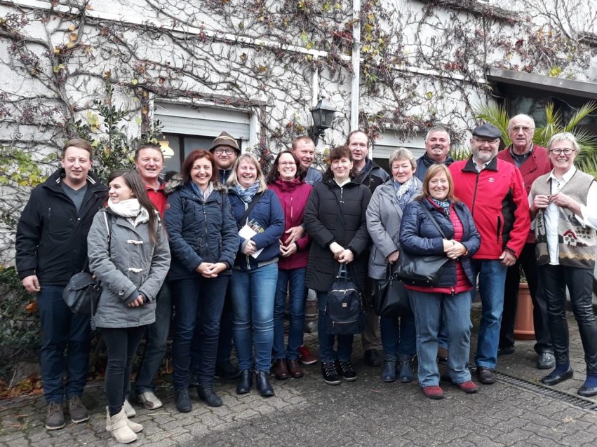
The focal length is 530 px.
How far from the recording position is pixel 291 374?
15.5ft

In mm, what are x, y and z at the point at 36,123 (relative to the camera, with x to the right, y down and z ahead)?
(-2562, -981, 5289)

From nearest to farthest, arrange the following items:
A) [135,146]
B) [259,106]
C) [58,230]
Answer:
1. [58,230]
2. [135,146]
3. [259,106]

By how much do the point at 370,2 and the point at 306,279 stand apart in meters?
4.36

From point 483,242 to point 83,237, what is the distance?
3118 millimetres

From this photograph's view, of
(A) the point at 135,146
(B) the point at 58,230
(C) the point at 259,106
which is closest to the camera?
(B) the point at 58,230

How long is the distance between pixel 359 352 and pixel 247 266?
1.83 m

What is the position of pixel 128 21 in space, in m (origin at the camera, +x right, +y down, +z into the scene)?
(-1.80, -2.14, 5.65)

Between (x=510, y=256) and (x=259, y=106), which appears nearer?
(x=510, y=256)

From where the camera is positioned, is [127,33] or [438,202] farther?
[127,33]

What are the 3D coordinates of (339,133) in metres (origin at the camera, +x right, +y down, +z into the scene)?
(0.55, -1.21, 7.04)

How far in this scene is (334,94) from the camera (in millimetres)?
6966

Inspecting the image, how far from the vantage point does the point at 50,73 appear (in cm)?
536

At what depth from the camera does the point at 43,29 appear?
5298mm

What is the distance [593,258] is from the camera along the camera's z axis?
4005 millimetres

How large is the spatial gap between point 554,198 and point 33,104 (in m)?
4.89

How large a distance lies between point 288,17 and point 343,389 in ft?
14.8

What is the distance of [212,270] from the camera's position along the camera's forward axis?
13.0ft

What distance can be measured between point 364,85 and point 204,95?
7.50 ft

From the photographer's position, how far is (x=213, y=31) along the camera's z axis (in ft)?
20.0

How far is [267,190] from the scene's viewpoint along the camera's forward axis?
4.47m

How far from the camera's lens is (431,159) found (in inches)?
194

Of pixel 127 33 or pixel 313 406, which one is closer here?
pixel 313 406
